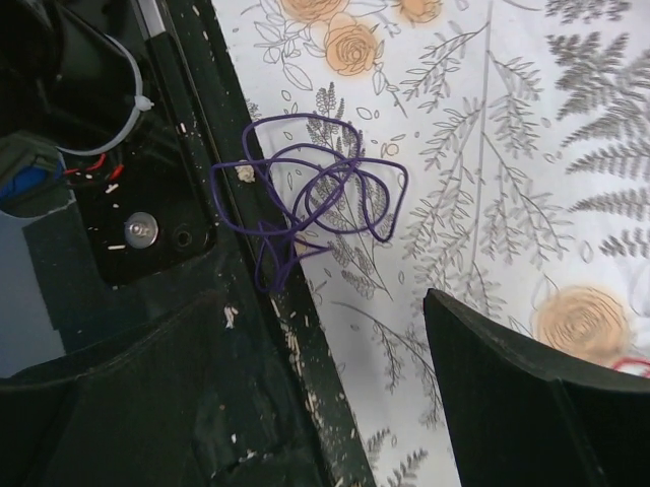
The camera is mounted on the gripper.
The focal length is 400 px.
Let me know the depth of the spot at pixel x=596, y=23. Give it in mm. approx. 182 millimeters
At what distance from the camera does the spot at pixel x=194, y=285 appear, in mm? approx. 218 millimeters
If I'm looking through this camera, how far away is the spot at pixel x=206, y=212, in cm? approx. 21.5 centimeters
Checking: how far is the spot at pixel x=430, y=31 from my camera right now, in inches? approx. 7.7 inches
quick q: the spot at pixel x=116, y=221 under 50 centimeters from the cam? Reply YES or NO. YES
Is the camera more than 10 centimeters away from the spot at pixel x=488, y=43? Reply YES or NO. YES
